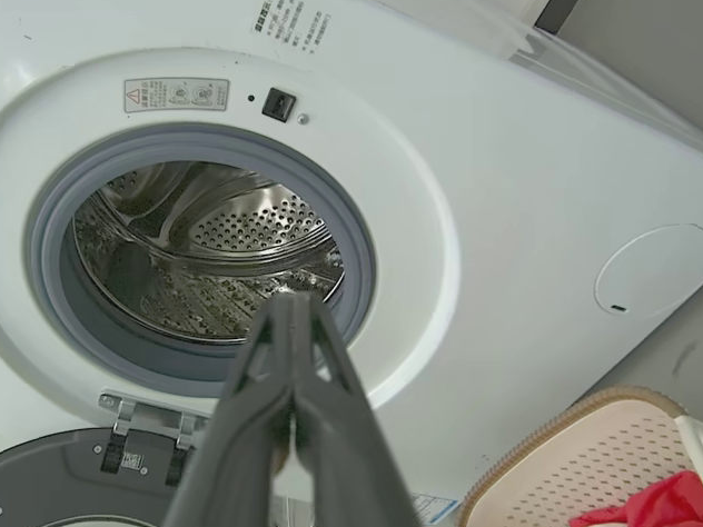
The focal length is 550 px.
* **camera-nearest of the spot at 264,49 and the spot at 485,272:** The spot at 264,49.
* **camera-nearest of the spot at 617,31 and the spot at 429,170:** The spot at 429,170.
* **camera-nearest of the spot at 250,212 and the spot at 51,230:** The spot at 51,230.
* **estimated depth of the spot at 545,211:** 49.7 centimetres.
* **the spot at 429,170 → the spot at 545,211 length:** 11.5 centimetres.
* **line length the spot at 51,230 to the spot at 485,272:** 40.1 centimetres.
